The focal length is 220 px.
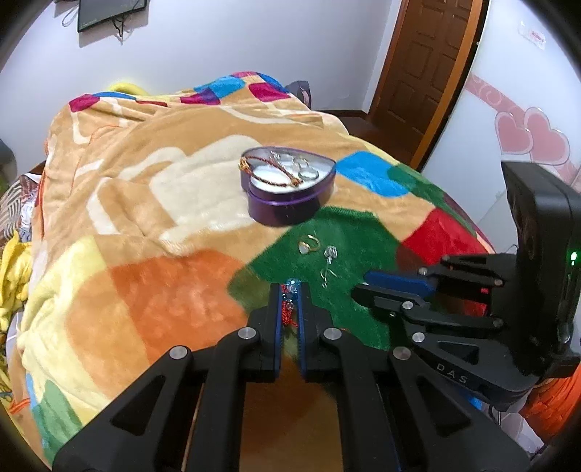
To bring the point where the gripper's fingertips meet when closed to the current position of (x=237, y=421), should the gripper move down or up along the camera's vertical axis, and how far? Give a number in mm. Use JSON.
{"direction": "down", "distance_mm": 17}

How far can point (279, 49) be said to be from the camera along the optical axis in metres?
1.111

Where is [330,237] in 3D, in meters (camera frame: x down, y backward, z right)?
(0.003, -0.195, 0.035)

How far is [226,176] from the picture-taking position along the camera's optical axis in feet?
0.796

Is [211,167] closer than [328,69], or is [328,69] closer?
[211,167]

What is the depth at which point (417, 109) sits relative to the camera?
1431 millimetres

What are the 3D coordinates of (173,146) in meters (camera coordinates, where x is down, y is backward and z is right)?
(-0.114, -0.246, -0.154)

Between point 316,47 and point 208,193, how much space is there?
1674 mm

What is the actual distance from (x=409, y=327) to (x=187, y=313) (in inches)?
4.93

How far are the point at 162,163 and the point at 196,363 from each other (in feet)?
0.817

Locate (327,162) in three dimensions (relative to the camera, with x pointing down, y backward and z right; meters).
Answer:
(-0.076, -0.228, 0.039)

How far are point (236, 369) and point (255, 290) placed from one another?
0.091 metres

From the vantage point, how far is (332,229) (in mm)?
200

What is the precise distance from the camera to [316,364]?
0.222 feet

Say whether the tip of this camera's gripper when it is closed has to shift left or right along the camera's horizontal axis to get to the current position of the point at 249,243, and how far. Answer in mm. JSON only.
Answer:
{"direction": "left", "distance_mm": 34}

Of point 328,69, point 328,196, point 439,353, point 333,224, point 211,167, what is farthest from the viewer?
point 328,69

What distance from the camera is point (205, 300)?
12.5cm

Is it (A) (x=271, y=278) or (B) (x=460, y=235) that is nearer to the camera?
(A) (x=271, y=278)

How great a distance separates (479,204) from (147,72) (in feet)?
6.306

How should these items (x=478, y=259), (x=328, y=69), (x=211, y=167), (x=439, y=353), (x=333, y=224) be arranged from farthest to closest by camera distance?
1. (x=328, y=69)
2. (x=211, y=167)
3. (x=333, y=224)
4. (x=478, y=259)
5. (x=439, y=353)

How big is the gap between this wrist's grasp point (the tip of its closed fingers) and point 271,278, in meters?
0.033

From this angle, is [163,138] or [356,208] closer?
[356,208]

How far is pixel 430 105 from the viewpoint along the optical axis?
1302 millimetres

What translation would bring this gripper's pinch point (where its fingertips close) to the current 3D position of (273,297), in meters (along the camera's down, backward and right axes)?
(-0.004, 0.024, -0.008)

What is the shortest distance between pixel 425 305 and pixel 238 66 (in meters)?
1.534

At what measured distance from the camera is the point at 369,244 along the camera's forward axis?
19.2 cm

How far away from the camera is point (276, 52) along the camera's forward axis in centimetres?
112.6
